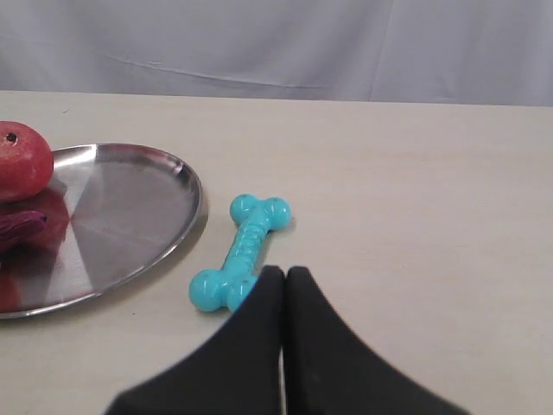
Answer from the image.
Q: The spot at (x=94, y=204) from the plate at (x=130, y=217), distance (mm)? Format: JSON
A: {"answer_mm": 48}
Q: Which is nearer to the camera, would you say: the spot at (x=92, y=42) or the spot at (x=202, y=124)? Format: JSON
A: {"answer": "spot at (x=202, y=124)"}
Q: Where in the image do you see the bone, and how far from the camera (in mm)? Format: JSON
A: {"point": [244, 249], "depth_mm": 356}
